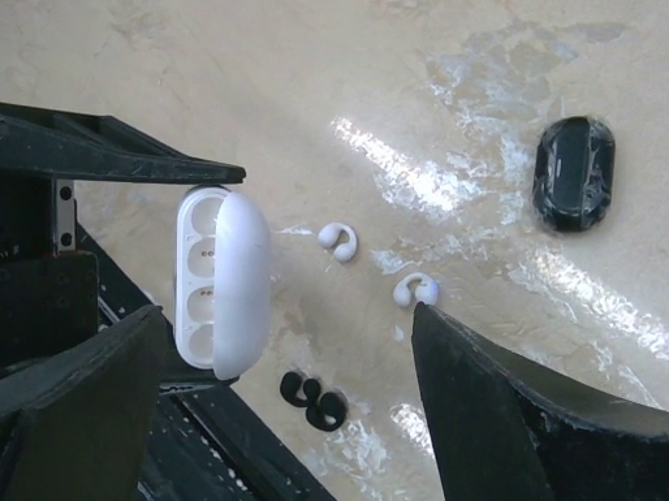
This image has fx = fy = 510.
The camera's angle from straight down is 22 degrees.
